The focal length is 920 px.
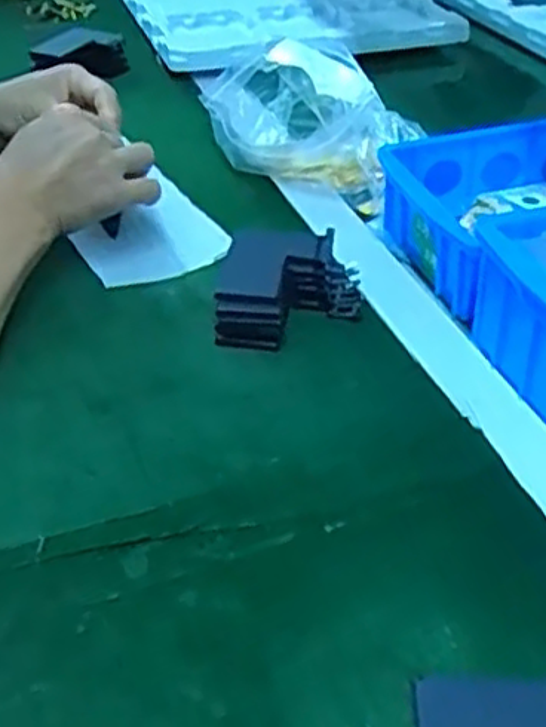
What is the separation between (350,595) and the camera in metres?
0.405

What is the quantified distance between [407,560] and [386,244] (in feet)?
0.946

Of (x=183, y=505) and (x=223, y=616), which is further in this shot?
(x=183, y=505)

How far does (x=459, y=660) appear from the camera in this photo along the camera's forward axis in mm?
378

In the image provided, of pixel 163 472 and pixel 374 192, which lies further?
pixel 374 192

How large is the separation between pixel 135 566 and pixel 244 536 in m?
0.051

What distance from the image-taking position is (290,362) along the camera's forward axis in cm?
54.3

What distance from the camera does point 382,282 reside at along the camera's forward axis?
58.7 cm

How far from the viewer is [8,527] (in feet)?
1.403

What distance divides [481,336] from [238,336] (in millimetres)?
142

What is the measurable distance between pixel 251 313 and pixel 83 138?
0.162 metres

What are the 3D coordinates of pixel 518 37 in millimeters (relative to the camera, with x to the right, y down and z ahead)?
(267, -353, 970)

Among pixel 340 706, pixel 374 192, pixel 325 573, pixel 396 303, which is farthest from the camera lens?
pixel 374 192

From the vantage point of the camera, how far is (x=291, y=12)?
997 mm

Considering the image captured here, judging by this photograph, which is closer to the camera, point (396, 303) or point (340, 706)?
point (340, 706)

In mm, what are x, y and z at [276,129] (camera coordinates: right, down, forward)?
(3, -195, 755)

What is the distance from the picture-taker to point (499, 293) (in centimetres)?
51.1

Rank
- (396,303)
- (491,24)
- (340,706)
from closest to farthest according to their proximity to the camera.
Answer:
(340,706)
(396,303)
(491,24)

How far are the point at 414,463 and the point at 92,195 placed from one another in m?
0.262

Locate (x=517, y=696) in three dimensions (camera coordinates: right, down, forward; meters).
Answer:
(0.094, 0.128, 0.365)

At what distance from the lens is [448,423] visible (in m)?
0.482

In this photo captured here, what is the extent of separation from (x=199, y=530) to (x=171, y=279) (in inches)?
8.73

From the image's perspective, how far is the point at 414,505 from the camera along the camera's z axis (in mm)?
446
